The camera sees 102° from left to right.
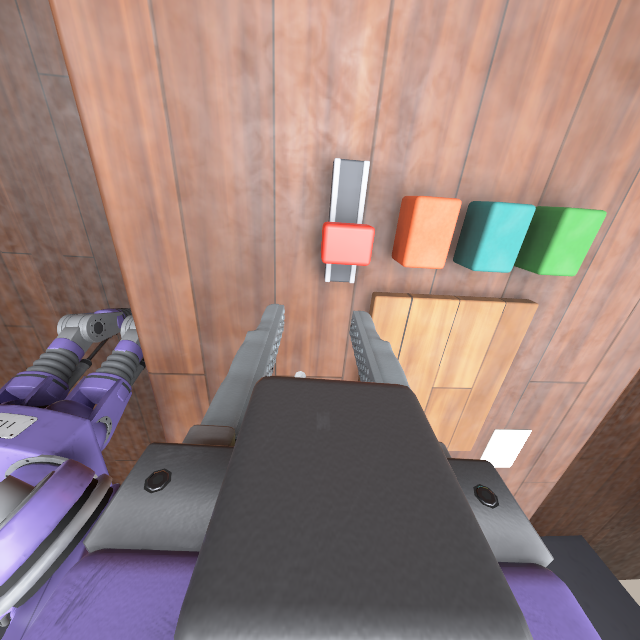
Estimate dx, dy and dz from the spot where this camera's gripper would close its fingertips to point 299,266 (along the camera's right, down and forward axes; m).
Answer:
(-0.031, -0.083, 0.237)

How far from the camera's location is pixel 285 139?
1.095 feet

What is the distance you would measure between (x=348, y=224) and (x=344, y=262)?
0.153 feet

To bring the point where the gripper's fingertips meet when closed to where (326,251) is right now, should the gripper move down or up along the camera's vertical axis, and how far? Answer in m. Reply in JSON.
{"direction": "up", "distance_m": 0.086}

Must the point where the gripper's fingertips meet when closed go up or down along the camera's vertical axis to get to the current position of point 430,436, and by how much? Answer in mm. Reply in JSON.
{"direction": "down", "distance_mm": 19}

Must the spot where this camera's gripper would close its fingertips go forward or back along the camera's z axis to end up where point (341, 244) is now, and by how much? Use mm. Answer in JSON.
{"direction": "forward", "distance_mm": 157}

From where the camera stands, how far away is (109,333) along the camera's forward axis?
93.3 centimetres

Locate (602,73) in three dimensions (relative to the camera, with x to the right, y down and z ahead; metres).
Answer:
(0.351, -0.307, 0.322)

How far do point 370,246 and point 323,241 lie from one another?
0.198 feet

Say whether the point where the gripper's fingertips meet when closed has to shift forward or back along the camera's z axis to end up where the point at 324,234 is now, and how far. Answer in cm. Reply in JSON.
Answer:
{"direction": "forward", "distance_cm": 15.3}

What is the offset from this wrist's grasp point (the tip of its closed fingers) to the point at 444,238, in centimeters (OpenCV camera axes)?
(16.5, -10.6, 17.1)

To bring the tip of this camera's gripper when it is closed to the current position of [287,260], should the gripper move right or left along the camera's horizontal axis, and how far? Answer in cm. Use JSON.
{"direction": "left", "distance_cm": 4.9}

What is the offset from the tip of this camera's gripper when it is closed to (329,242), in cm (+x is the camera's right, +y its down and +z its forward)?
(1.3, -9.6, 15.5)

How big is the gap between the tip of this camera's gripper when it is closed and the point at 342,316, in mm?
282

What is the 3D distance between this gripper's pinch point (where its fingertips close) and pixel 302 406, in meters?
0.13

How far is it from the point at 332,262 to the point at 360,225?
57mm

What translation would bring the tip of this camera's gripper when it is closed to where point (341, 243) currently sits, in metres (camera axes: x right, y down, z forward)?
(0.028, -0.096, 0.157)

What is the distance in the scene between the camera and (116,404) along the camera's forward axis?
71.5 centimetres

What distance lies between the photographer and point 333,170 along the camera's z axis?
0.33m

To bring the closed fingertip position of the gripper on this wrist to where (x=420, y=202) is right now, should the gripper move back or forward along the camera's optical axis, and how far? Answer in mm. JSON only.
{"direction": "forward", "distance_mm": 151}
